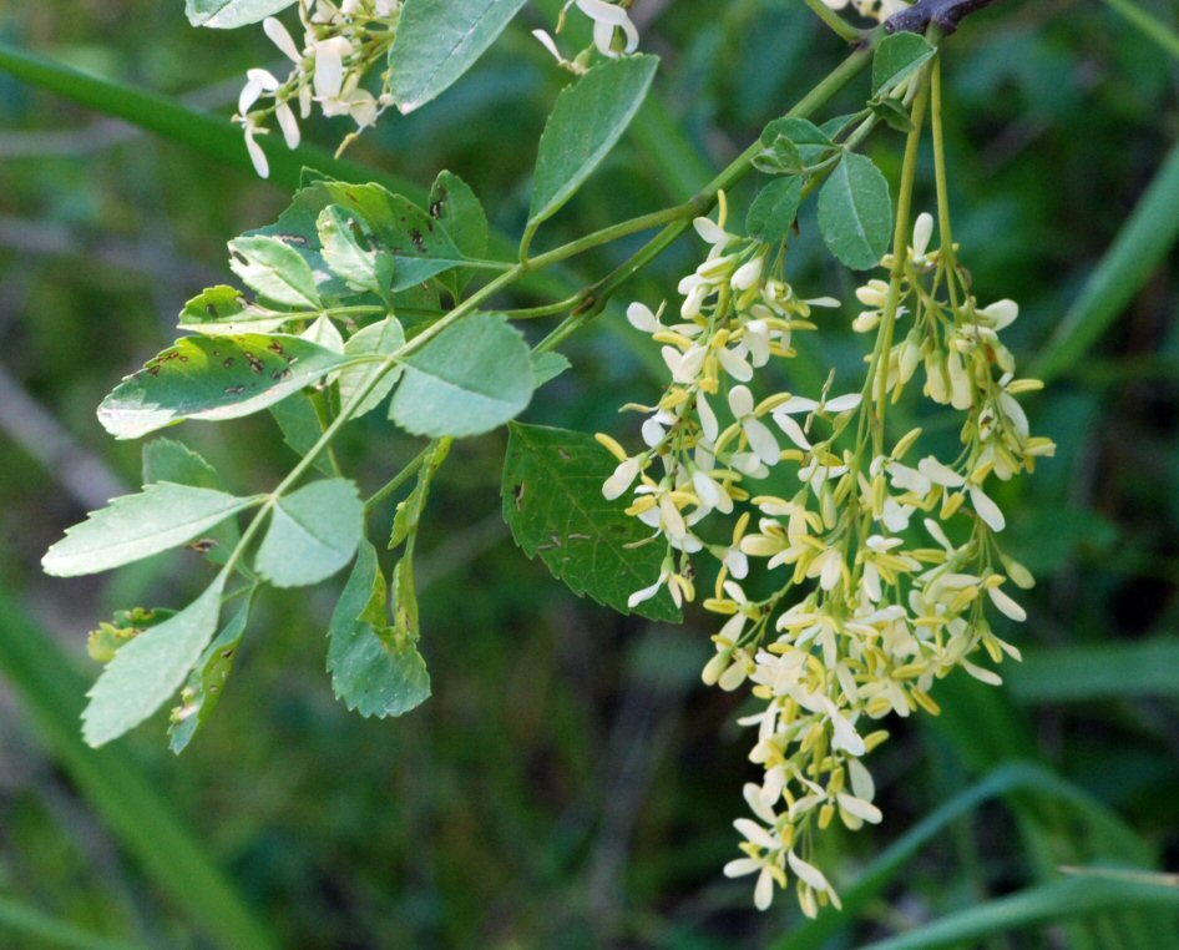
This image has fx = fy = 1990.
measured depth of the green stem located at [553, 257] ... 0.26 m
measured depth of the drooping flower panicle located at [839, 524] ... 0.27 m
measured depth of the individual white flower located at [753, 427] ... 0.27 m
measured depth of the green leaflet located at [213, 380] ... 0.25 m
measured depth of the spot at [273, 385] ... 0.25 m
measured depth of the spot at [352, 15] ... 0.27 m
